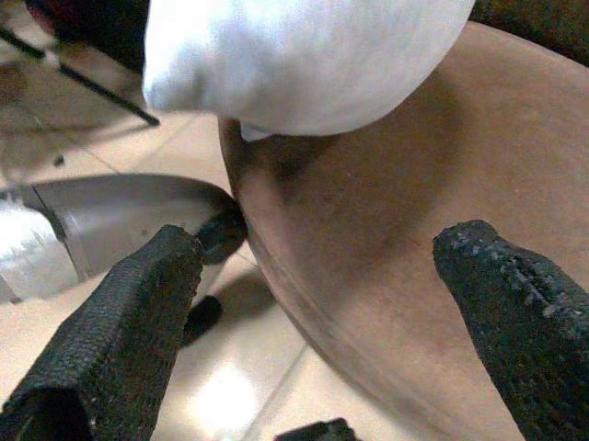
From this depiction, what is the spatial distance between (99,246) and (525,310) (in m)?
0.34

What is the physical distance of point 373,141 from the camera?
40.0 cm

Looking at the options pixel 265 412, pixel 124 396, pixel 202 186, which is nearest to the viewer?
pixel 124 396

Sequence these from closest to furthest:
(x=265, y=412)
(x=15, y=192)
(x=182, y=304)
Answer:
(x=182, y=304), (x=15, y=192), (x=265, y=412)

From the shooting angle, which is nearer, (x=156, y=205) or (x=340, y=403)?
(x=156, y=205)

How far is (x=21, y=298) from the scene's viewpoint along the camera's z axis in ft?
0.98

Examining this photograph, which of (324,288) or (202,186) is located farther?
(202,186)

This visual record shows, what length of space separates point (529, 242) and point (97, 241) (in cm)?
39.4

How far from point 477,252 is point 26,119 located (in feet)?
3.77

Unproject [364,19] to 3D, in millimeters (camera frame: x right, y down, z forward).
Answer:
(33, -92, 170)

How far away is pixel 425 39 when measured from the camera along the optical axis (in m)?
0.21

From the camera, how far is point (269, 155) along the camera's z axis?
15.93 inches

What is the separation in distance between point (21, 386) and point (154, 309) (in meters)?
0.02

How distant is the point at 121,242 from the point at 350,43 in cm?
27.4

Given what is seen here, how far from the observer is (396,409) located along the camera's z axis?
0.36 metres

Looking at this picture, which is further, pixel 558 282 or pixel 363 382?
pixel 363 382

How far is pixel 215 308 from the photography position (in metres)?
0.66

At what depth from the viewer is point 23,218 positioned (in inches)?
10.99

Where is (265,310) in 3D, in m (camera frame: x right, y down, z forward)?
(-0.050, 0.161, 0.657)

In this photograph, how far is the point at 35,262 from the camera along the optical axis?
0.945 ft

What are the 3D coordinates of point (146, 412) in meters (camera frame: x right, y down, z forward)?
(-0.027, 0.036, 0.069)

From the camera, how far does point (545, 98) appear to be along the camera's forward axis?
0.44 m
